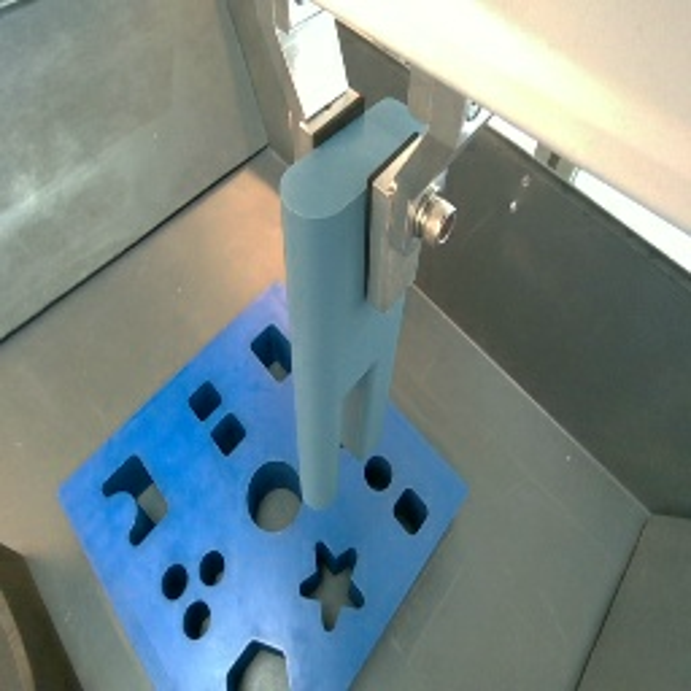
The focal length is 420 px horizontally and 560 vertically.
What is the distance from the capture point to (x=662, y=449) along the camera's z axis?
0.360m

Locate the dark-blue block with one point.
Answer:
(257, 527)

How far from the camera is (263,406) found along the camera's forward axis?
0.359 meters

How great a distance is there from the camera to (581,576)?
1.179 feet

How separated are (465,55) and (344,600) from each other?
331 millimetres

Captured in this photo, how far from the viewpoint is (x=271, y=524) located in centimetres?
36.3

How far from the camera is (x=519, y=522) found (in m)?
0.377

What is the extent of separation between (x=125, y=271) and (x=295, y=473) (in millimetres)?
286

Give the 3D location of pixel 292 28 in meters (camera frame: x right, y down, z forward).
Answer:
(-0.012, -0.066, 0.116)

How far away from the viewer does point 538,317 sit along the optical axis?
0.400m

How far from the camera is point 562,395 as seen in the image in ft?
1.339

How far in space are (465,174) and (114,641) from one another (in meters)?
0.424

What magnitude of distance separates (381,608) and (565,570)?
0.178 meters

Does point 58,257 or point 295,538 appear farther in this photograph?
point 58,257

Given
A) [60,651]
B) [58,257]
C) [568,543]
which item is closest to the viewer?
[60,651]

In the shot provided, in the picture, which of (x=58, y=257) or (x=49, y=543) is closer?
(x=49, y=543)

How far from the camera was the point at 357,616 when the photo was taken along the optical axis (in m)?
0.294

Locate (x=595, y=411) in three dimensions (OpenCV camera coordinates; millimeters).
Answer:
(241, 47, 391)
